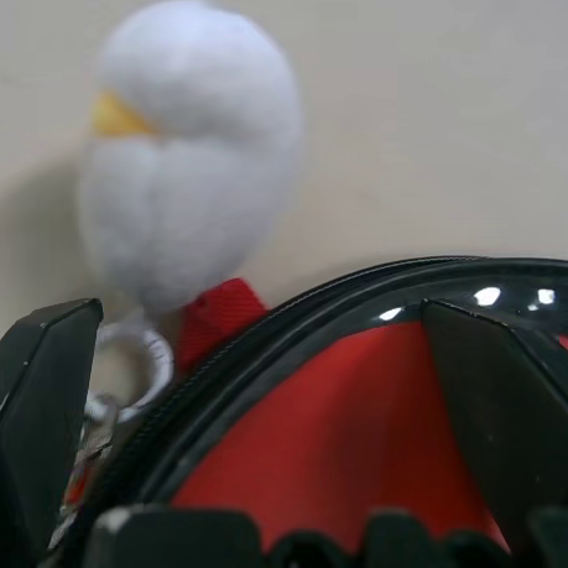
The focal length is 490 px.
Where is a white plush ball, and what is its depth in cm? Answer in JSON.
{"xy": [192, 147], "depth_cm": 8.4}
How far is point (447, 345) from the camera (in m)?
0.094
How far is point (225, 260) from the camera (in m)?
0.100
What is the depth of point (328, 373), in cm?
10.2
